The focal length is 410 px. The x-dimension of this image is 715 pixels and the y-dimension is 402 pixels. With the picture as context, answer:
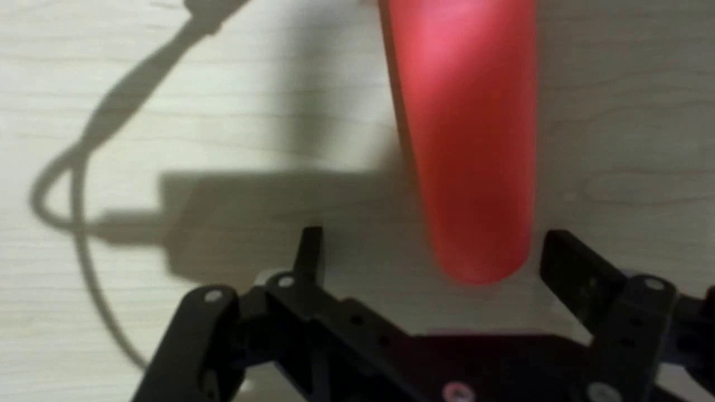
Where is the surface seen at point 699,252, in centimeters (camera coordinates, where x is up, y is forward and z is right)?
(-2.0, 16.0, 13.2)

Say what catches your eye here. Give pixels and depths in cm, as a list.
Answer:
- bar [474,139]: 12.4 cm

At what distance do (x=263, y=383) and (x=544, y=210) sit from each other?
13.9 centimetres

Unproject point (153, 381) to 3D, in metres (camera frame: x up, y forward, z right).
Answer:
(-0.035, 0.080, -0.040)

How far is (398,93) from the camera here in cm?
14.4

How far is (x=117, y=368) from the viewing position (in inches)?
7.16

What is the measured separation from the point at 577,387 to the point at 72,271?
18.2cm

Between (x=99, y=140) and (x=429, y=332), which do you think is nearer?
(x=99, y=140)

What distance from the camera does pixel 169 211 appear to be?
6.25 inches

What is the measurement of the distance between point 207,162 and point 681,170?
17.4 cm

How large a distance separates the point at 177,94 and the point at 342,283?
94mm

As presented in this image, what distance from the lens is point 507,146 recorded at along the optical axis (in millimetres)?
126

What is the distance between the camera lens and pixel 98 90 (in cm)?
14.5

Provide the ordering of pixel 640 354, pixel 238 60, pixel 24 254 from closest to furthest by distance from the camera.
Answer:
pixel 640 354 < pixel 238 60 < pixel 24 254

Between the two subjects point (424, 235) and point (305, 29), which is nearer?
point (305, 29)

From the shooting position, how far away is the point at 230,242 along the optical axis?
6.39 inches

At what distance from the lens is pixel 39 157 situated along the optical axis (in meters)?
0.15

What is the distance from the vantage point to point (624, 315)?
0.09 meters
